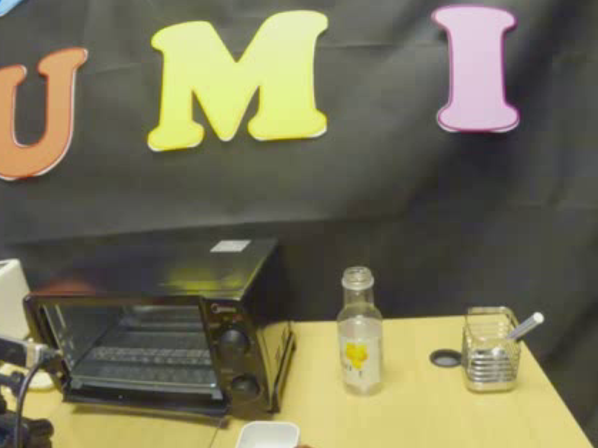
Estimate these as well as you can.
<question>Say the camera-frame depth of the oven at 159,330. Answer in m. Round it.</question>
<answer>around 0.68 m</answer>
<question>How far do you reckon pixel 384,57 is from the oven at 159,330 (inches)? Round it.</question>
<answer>around 26 in</answer>
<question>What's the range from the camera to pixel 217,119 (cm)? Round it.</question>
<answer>around 89 cm</answer>
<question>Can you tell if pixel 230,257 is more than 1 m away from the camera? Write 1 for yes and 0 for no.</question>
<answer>0</answer>
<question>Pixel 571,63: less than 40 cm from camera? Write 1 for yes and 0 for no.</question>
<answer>0</answer>
